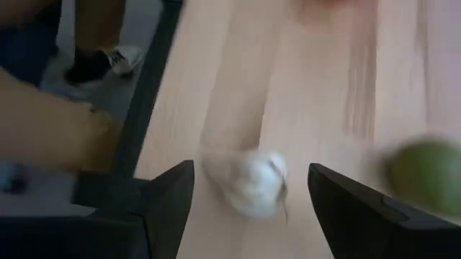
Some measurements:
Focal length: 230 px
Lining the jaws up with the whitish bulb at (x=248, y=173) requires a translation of 0.0 centimeters left and 2.1 centimeters down.
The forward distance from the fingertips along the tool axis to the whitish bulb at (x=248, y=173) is 3.3 centimeters.
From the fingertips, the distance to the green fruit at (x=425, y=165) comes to 12.3 centimeters.
